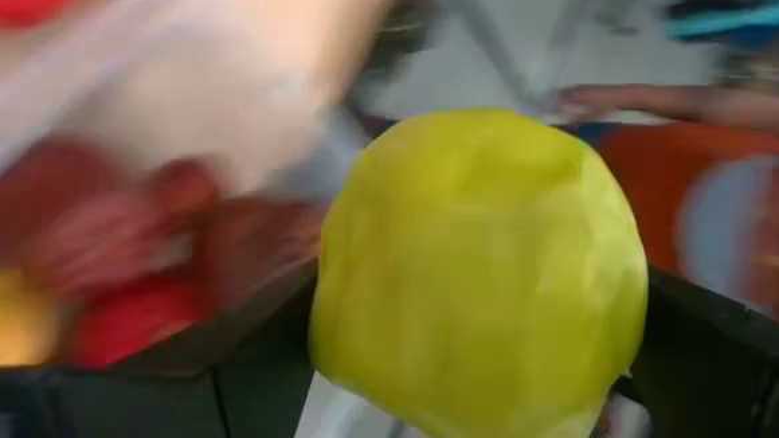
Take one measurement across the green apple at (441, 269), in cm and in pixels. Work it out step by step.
True size ≈ 6.4 cm
Edges: (321, 253), (646, 297)
Size in pixels = √((646 − 321)² + (297 − 253)²) = 328 px
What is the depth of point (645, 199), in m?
0.688
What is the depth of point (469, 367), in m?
0.076
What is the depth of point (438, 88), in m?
1.613
